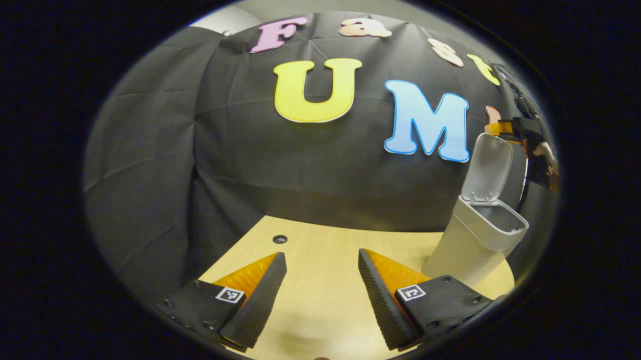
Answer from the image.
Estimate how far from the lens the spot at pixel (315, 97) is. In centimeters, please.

The depth is 51.2cm.

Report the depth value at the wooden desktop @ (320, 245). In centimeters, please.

About 55.6cm.

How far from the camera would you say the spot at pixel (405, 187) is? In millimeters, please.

It's about 549mm away.

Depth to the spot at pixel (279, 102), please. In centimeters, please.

53.1cm.

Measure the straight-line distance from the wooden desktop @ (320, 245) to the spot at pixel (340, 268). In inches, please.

Just about 5.4in.

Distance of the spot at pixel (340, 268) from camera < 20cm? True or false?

False

